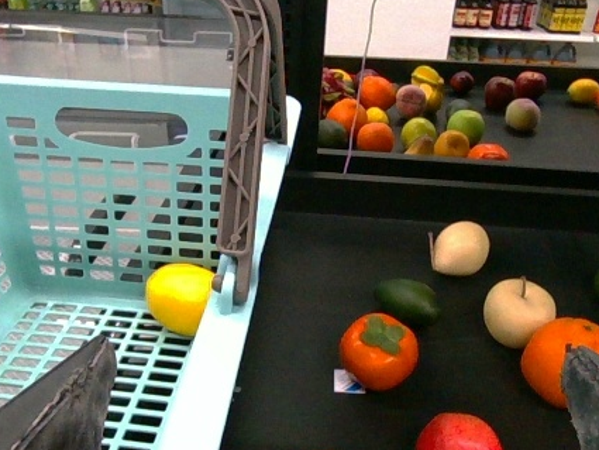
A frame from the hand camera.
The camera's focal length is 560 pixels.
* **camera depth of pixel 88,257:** 49 centimeters
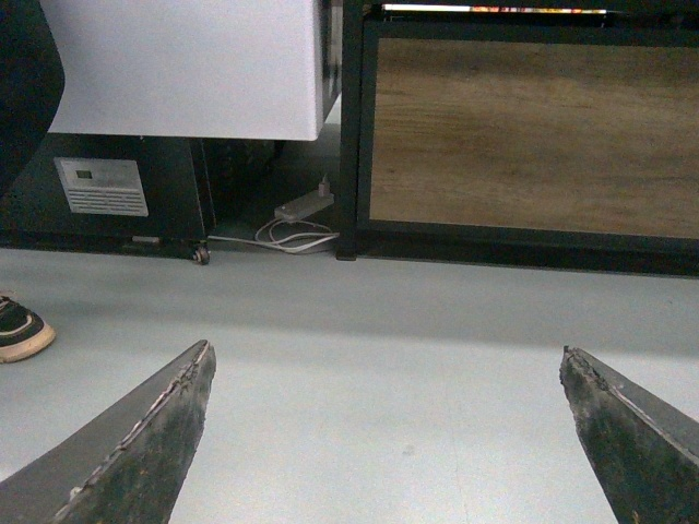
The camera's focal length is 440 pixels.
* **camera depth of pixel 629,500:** 8 centimeters
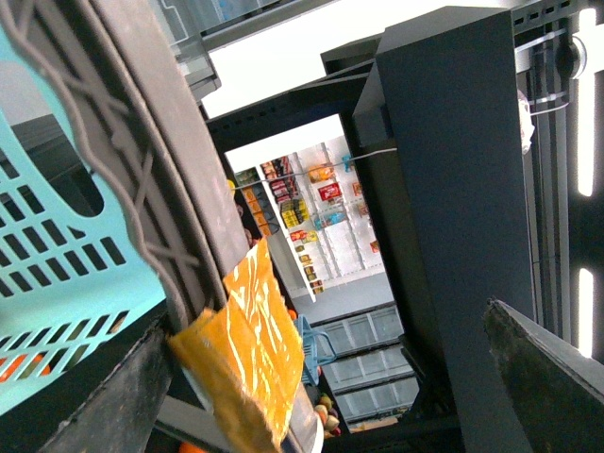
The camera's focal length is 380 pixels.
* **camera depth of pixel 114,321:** 27 centimeters
